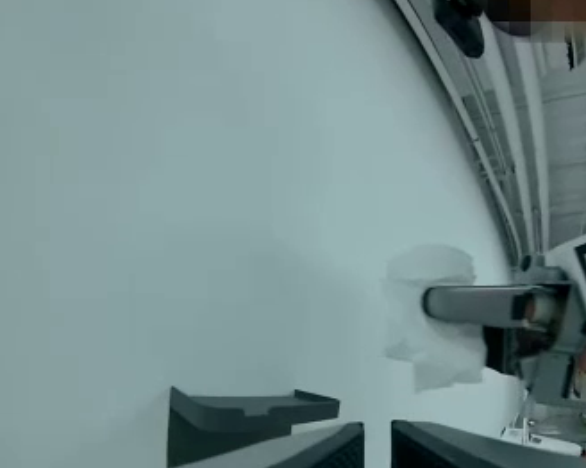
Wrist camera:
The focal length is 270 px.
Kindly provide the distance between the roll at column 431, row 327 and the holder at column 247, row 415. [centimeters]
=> 17.1
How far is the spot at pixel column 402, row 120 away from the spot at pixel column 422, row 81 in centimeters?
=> 53.3
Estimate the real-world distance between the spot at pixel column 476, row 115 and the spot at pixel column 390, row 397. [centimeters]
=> 183.5
